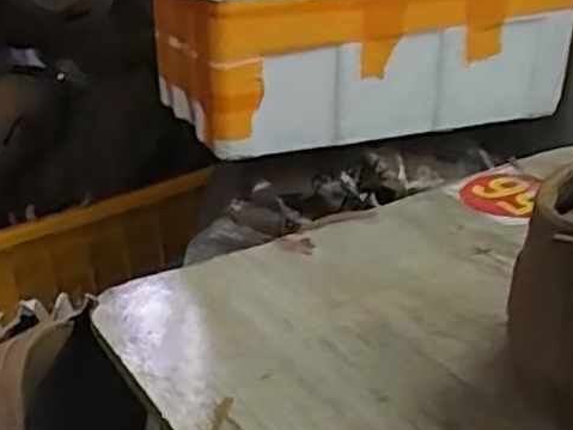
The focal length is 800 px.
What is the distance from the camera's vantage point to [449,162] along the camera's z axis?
37.46 inches

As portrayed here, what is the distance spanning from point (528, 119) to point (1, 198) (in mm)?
772

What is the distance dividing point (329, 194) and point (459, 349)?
13.68 inches

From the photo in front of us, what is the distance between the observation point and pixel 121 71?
46.70 inches

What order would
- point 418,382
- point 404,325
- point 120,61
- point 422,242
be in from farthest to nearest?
point 120,61 > point 422,242 > point 404,325 > point 418,382

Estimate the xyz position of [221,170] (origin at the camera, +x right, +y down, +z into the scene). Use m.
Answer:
(-0.104, -0.071, 1.291)

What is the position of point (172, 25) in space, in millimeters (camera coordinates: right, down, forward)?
(-130, -215, 923)

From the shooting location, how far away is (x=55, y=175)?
116.6cm

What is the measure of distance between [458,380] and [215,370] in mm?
171

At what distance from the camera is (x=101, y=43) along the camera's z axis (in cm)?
113.2

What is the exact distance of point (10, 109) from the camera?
3.416 feet

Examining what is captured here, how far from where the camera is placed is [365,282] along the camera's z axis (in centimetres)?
68.8

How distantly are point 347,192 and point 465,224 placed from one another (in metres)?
0.180

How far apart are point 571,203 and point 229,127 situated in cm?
41.4

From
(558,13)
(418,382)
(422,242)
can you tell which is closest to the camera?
(418,382)

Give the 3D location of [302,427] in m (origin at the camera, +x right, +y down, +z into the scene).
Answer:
(0.010, 0.138, 0.517)

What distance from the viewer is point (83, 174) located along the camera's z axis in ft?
3.821

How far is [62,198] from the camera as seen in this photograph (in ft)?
3.981

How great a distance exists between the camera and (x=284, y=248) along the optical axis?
74.8 cm

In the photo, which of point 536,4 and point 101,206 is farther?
point 101,206

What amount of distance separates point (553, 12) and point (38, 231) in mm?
741

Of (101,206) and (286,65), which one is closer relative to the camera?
(286,65)

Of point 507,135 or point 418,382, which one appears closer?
point 418,382
